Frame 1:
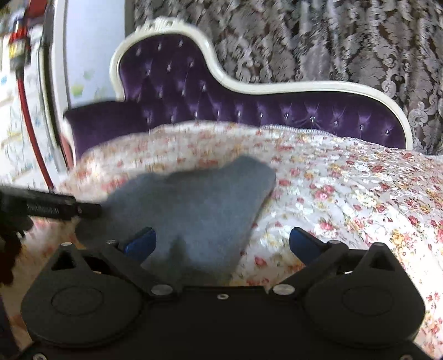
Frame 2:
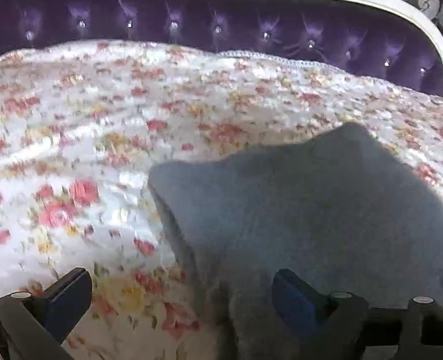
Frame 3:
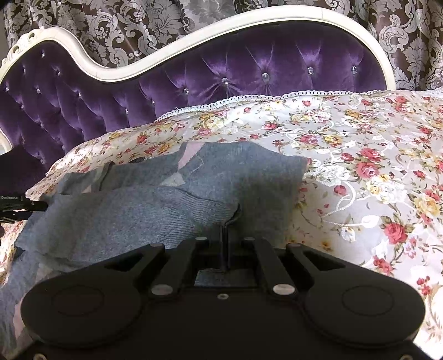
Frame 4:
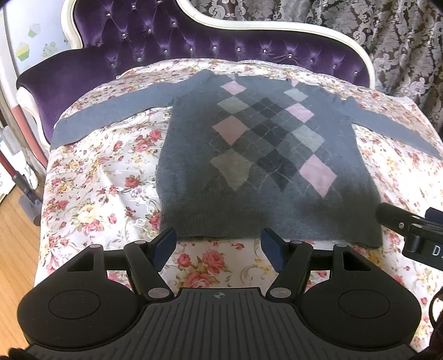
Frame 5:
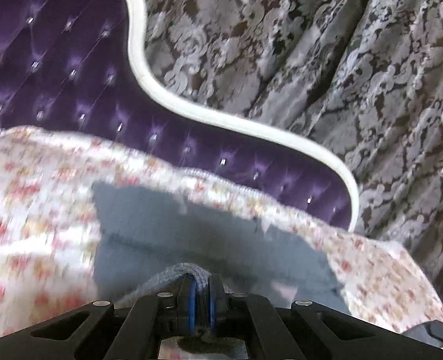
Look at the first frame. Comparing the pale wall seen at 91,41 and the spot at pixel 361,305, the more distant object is the pale wall seen at 91,41.
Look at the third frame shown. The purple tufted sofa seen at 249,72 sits 36 cm from the camera.
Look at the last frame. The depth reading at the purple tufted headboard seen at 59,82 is 57 cm.
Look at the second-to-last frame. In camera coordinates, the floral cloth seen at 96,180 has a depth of 26 cm.
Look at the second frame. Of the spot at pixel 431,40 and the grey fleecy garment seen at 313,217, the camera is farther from the spot at pixel 431,40.
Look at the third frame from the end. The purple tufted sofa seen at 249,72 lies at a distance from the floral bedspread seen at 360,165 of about 29 cm.
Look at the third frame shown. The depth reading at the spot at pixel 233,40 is 34 cm.
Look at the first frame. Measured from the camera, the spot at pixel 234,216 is 20 cm away.
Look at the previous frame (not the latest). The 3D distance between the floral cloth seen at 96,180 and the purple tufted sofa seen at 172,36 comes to 63 cm.
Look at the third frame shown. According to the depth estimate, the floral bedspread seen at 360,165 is 17 cm from the camera.
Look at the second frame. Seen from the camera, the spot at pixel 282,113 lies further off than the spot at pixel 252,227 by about 26 cm.
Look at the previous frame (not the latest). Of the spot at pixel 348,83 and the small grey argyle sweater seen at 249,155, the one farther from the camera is the spot at pixel 348,83.
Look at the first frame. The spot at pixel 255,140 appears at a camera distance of 55 cm.
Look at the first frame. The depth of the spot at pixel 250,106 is 72 cm.
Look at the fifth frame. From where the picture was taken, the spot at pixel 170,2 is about 66 cm away.
